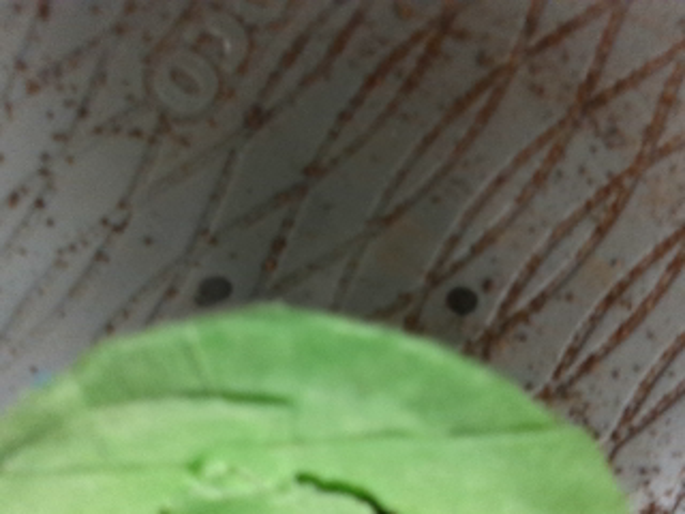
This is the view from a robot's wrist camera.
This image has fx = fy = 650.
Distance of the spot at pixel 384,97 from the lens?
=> 8.1 cm.
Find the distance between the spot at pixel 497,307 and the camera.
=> 8.0 cm.
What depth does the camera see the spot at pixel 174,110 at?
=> 8.2 cm.
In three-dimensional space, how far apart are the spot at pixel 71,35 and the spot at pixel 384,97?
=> 4.0 cm.
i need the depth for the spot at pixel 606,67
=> 7.9 cm.
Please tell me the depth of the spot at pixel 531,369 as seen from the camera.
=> 7.9 cm.
